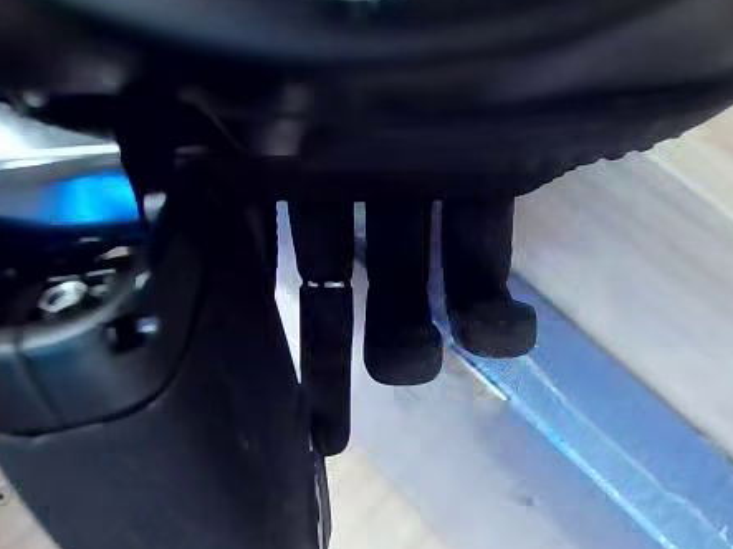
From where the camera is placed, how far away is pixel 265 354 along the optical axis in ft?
0.22

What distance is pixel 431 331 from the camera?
5.02 inches

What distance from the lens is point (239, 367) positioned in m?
0.06

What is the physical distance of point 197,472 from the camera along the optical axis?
5.8 centimetres

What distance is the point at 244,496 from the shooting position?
2.59 inches

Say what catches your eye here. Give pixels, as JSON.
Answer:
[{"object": "blue cover", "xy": [646, 468]}]

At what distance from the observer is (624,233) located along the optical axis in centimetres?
13.0

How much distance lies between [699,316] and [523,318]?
4.4 cm

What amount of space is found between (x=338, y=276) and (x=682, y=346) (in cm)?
9.1

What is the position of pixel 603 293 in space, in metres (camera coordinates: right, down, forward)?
(0.065, 0.006, 0.145)

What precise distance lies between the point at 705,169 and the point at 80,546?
13.0 centimetres

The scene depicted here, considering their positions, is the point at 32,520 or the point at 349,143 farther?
the point at 32,520

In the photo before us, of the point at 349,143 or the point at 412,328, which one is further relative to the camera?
the point at 412,328

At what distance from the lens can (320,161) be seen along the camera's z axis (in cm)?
6.4

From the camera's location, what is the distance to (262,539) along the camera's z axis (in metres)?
0.07

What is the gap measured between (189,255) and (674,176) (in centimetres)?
10.4

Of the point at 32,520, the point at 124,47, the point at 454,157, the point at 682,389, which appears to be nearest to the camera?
the point at 124,47

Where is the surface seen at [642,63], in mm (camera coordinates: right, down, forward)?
(25, -19, 51)
